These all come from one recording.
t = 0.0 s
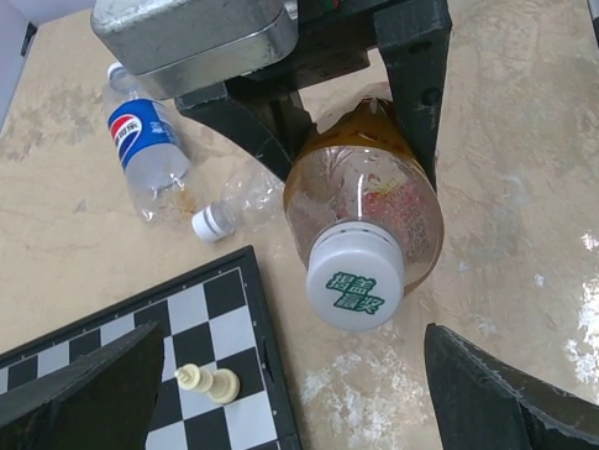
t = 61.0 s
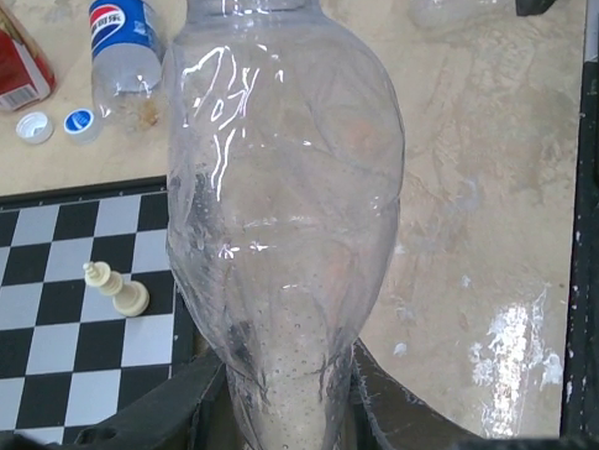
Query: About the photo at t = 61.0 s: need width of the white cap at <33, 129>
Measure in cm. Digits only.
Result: 3.3
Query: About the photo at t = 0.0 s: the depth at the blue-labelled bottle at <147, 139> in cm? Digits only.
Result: 45.3
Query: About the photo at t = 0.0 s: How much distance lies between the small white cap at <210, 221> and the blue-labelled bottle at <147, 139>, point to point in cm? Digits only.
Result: 11.0
